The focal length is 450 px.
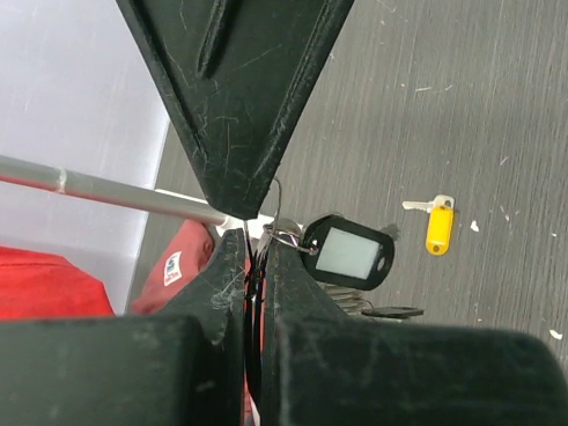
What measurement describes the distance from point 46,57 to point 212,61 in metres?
0.637

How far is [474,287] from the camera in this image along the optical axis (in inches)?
16.41

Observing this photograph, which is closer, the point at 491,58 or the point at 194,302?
the point at 194,302

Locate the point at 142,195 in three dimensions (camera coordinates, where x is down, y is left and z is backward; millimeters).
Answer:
(-19, 149, -471)

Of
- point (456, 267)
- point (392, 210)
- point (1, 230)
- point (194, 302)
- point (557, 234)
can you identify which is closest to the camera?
point (194, 302)

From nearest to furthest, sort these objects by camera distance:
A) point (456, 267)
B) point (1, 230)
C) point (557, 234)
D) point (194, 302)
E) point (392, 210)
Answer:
point (194, 302), point (557, 234), point (456, 267), point (392, 210), point (1, 230)

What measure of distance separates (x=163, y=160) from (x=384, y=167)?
402mm

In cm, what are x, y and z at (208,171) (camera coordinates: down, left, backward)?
(-1.0, 1.8, -10.6)

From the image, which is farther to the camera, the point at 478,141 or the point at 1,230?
the point at 1,230

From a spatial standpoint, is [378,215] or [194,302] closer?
[194,302]

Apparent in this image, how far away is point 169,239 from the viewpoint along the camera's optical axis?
2.294 feet

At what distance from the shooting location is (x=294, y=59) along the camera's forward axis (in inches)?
3.87

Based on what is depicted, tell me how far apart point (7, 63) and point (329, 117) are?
43.7cm

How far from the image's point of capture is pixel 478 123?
1.427 ft

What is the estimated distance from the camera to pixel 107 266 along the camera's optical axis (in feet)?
2.405

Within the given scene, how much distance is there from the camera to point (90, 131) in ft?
2.229

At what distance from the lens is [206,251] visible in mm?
608

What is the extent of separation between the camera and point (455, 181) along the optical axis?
17.38 inches

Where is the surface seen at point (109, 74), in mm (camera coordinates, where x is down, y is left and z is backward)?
(-217, 274, -687)

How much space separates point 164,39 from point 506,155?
1.287 feet

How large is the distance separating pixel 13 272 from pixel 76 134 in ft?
0.864

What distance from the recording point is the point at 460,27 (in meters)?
0.459

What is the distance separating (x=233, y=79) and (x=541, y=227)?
0.372 meters
